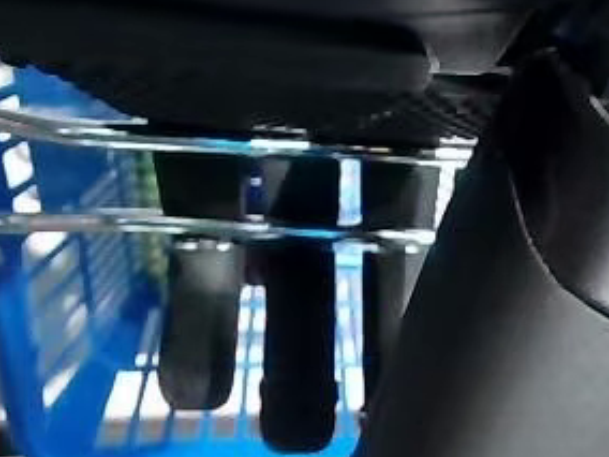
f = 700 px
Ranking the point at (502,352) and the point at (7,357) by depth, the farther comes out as the point at (7,357).
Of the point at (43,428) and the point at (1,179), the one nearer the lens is the point at (1,179).
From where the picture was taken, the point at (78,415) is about 33.1 cm away.
